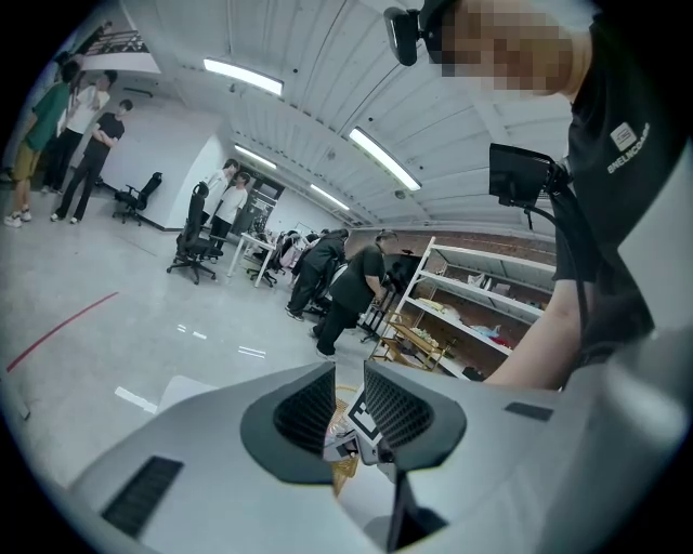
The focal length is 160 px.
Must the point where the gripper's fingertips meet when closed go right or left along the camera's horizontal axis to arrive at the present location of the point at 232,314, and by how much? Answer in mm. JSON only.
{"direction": "left", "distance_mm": 1278}

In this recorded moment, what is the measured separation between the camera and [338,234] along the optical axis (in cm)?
241.1

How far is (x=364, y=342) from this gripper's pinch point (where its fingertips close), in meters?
2.77

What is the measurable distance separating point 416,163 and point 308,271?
230.1 cm

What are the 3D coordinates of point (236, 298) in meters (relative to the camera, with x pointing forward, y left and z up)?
(1.896, 1.482, -0.236)

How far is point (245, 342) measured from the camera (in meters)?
1.27

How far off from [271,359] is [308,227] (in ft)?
15.56

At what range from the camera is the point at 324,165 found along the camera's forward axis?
330.4cm

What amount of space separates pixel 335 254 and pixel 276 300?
4.077ft

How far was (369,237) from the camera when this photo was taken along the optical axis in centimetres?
508.7

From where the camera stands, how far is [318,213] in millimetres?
5267

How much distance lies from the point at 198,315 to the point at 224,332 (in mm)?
315

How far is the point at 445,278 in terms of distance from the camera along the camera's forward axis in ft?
6.11

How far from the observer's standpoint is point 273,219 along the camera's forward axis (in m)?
4.91

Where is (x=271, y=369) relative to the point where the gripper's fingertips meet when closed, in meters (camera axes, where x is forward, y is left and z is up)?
(1.043, 0.639, -0.670)

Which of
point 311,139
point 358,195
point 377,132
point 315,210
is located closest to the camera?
point 377,132

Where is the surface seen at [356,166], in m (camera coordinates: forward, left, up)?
(2.874, -0.146, 2.284)

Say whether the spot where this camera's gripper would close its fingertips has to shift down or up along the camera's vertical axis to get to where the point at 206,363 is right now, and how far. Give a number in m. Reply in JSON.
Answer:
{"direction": "down", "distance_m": 0.512}

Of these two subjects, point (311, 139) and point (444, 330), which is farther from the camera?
point (311, 139)

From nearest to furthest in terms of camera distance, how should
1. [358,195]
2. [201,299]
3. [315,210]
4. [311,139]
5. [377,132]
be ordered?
[201,299]
[377,132]
[311,139]
[358,195]
[315,210]

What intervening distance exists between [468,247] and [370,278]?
2001 mm

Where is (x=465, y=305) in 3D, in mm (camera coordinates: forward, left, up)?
(2084, -1684, -372)

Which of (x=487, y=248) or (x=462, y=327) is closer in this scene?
(x=462, y=327)

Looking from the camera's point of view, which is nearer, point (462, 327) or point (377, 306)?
point (462, 327)

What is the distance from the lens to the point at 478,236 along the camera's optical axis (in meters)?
2.23

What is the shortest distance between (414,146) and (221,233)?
344.0 cm

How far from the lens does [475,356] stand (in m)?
1.67
